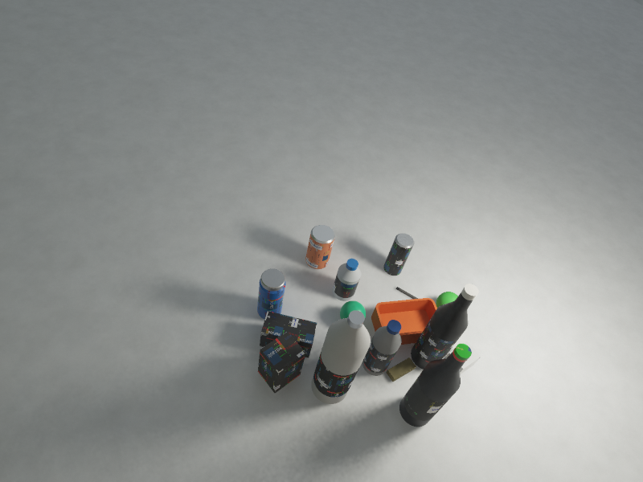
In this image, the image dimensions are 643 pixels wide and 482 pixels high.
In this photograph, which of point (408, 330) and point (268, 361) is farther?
point (408, 330)

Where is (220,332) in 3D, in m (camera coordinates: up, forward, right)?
(-0.226, 1.140, -0.247)

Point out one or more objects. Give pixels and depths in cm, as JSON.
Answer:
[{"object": "jar", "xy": [271, 292], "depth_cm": 108.4}, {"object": "can", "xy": [320, 247], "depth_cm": 123.1}, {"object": "bin", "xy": [407, 315], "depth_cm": 125.1}, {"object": "bottle", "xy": [346, 280], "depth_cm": 118.6}]

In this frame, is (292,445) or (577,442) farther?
(577,442)

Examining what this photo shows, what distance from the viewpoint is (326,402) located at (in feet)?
3.475

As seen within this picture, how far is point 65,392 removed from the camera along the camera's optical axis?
99.7 cm

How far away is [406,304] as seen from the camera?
4.038 feet

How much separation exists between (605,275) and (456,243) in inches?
19.01

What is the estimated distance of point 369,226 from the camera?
4.749ft

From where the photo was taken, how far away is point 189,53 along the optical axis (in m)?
1.941

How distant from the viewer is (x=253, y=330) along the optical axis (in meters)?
1.158

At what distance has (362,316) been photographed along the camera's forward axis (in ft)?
2.830

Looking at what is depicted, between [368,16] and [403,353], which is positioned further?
[368,16]

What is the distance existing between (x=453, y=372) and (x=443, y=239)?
634 mm

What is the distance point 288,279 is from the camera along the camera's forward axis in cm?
127.4

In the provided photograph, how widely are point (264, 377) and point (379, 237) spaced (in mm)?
574

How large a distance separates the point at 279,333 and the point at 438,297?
453 mm

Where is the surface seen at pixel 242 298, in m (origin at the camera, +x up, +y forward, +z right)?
(-0.150, 1.213, -0.207)
